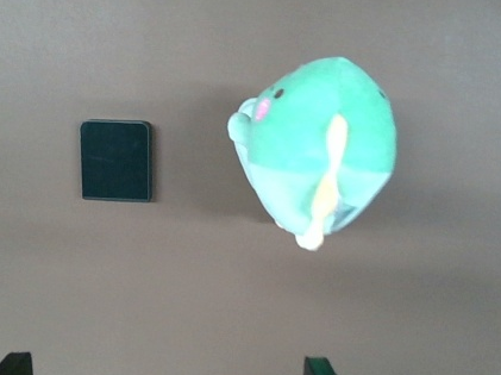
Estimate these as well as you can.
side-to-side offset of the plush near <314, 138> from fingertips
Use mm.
84 mm right to line up with the plush near <314, 138>.
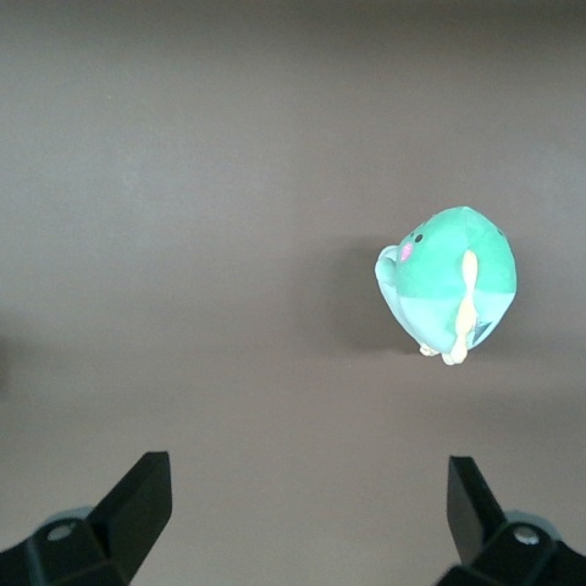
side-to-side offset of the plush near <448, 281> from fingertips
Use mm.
97 mm right to line up with the plush near <448, 281>.
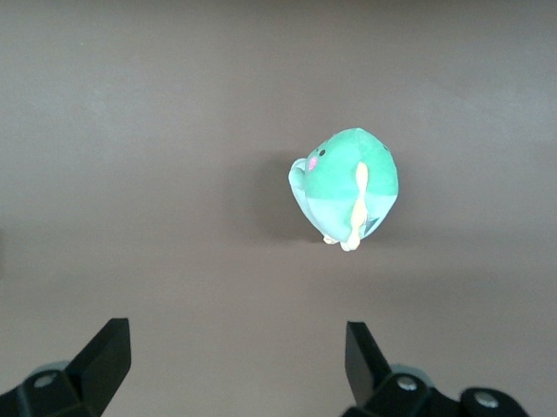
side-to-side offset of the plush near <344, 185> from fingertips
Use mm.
95 mm right to line up with the plush near <344, 185>.
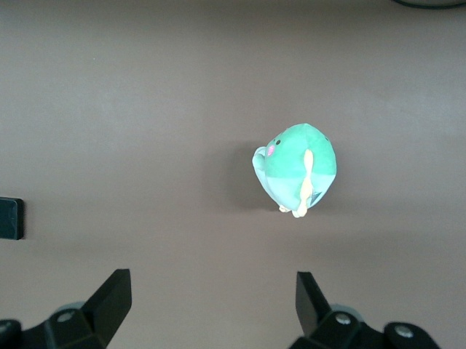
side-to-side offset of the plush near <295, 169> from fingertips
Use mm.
95 mm right to line up with the plush near <295, 169>.
